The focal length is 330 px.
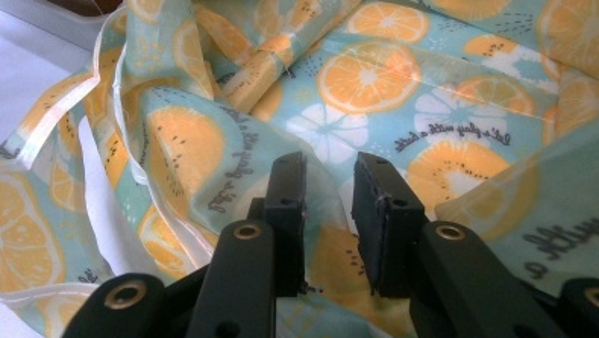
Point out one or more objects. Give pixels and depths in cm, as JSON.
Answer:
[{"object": "bag", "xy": [399, 82], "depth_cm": 17.4}]

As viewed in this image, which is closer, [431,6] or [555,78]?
[555,78]

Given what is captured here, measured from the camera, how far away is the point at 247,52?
0.20 metres

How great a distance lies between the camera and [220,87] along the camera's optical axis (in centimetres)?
18.2

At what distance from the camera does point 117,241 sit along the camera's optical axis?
0.15 metres

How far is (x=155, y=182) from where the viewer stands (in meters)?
0.12

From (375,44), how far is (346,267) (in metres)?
0.14

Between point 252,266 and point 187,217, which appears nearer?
point 252,266

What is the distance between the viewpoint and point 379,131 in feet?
0.52

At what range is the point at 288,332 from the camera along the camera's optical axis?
0.262ft

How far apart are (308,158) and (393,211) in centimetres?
8.1

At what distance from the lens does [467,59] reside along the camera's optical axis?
0.17m

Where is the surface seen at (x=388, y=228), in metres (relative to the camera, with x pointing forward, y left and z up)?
(0.077, -0.021, -0.014)

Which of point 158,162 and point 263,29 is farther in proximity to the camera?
point 263,29

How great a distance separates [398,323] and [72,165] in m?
0.16

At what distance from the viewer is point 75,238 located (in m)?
0.14

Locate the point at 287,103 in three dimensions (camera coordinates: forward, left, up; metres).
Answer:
(0.178, 0.007, 0.035)

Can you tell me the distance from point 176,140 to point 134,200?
0.098 feet
